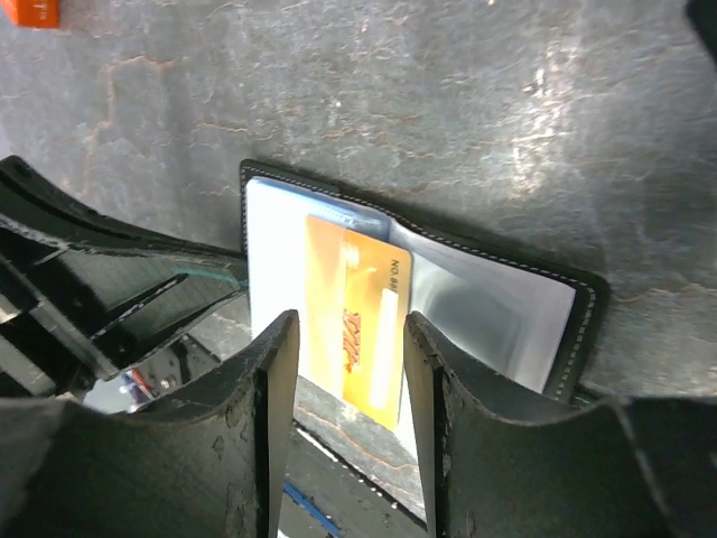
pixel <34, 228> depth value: 17 cm
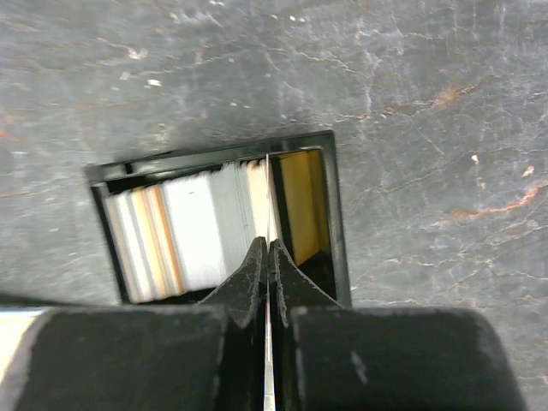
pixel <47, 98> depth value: 27 cm
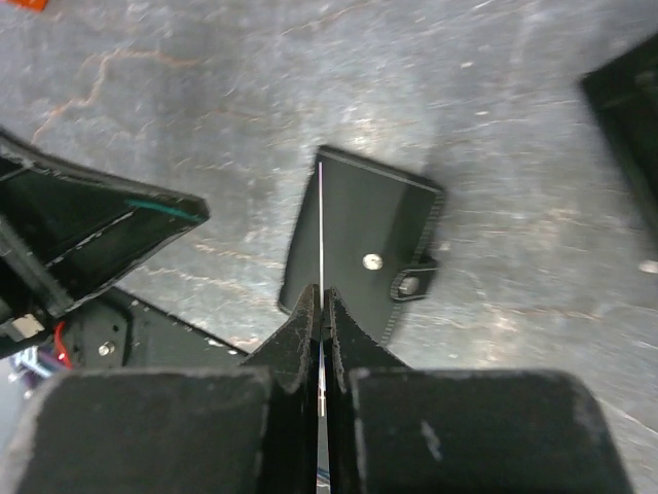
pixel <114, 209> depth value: 19 cm
